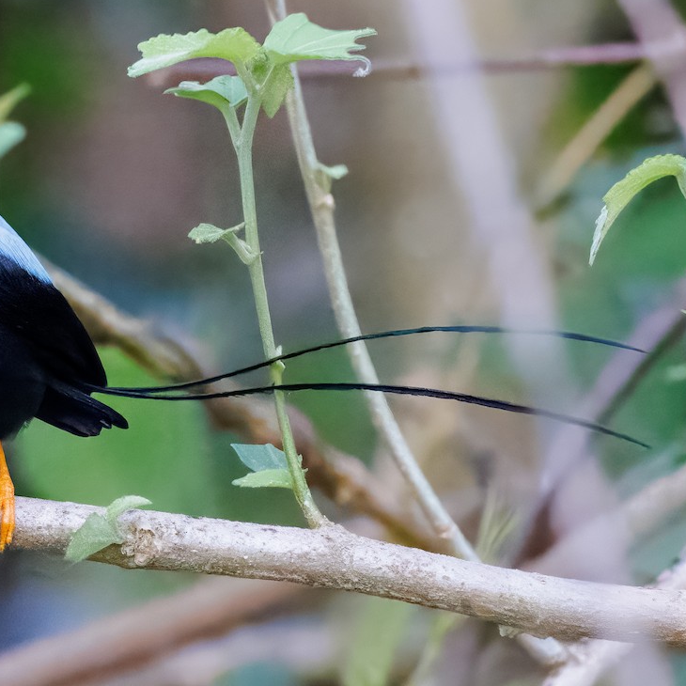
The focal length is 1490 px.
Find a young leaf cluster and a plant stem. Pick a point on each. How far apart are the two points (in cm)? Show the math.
Young leaf cluster: at (249, 60), depth ≈ 30.4 cm
Plant stem: at (263, 305), depth ≈ 31.4 cm
Offset in the image plane ≈ 5.0 cm
Depth offset = 31.4 - 30.4 = 1.0 cm
Distance = sqrt(offset in the image plane^2 + depth offset^2) = sqrt(5.0^2 + 1.0^2) = 5.1 cm
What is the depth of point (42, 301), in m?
0.37
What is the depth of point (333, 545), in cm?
32.5
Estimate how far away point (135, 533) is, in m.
0.33
